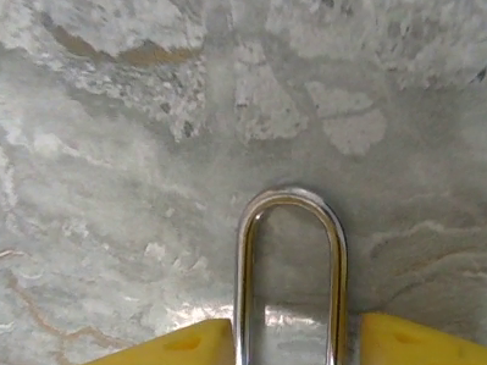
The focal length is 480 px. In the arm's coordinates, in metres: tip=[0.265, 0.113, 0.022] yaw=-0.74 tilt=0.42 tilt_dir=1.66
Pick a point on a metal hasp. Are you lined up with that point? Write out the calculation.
Metal hasp: at (284, 195)
Where the gripper would land: (311, 318)
Gap right in the picture ≈ -0.004 m
Gap up in the picture ≈ 0.027 m
Picture right, in the arm's axes = (cos(yaw), sin(yaw)) = (cos(-0.74), sin(-0.74)) = (0.738, -0.674)
Picture up, in the arm's axes = (-sin(yaw), cos(yaw)) = (0.674, 0.738)
Move = gap right × picture right + gap up × picture up = -0.004 × (0.738, -0.674) + 0.027 × (0.674, 0.738) = (0.015, 0.023) m
Target = tip + move = (0.265, 0.113) + (0.015, 0.023) = (0.280, 0.136) m
Distance to move = √(0.015² + 0.023²) = 0.027 m
Lined up (within 0.02 m)? 0.027 ≥ 0.02, so no
